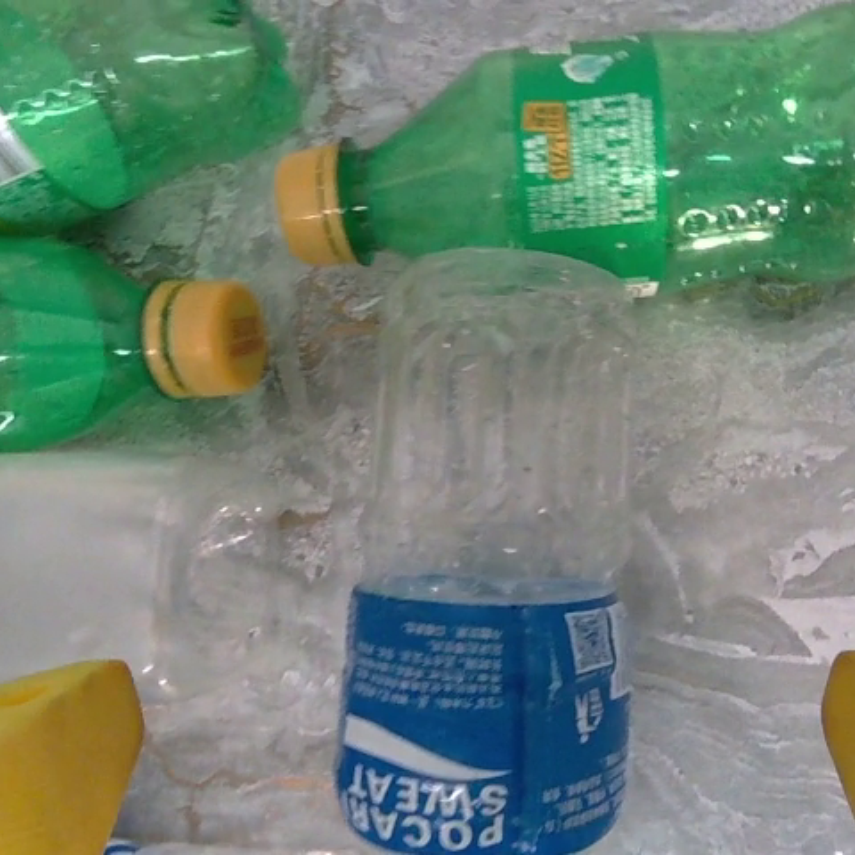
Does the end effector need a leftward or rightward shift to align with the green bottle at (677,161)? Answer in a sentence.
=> With respect to the fingers, the green bottle at (677,161) is located on the right.
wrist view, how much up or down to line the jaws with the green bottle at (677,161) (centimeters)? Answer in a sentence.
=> On the wrist cam picture, the green bottle at (677,161) is away from where the fingers aim, vertically, by 6.1 cm up.
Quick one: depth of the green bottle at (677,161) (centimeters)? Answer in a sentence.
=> The picture puts the green bottle at (677,161) at a depth of 14.3 cm.
